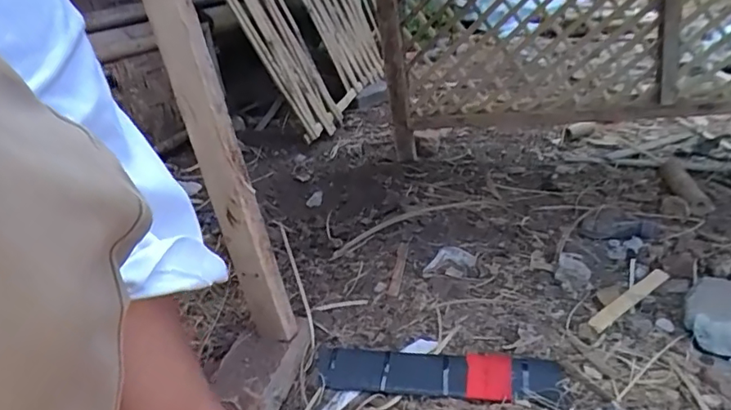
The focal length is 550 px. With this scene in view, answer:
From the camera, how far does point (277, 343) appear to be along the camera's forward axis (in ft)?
2.342

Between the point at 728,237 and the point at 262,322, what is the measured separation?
777mm

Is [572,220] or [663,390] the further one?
[572,220]

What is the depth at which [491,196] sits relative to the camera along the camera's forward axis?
3.768ft

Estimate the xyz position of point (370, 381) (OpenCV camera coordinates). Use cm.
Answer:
(0.6, 21.5, 66.5)

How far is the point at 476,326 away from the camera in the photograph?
770 mm

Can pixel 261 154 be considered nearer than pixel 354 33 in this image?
Yes

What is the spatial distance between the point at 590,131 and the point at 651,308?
75.2 centimetres

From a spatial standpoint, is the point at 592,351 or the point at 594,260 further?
the point at 594,260

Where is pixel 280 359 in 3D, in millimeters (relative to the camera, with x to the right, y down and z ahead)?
(-107, 194, 682)

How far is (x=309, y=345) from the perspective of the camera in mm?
749

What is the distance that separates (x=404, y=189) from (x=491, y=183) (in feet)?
0.630

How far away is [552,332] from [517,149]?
0.717 metres

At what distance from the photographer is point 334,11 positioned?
6.173ft

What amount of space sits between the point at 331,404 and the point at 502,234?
0.483 metres

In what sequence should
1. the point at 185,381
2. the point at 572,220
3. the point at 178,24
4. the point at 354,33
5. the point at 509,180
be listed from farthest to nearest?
the point at 354,33
the point at 509,180
the point at 572,220
the point at 178,24
the point at 185,381

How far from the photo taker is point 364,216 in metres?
1.107

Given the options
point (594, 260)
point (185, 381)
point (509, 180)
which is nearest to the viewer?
point (185, 381)

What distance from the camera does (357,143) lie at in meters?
1.506

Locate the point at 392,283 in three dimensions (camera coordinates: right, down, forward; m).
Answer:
(0.045, 0.129, 0.894)

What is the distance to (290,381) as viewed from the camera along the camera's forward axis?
0.698 meters

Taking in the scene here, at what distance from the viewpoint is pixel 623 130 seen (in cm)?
139.4

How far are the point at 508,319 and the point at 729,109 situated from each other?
745mm
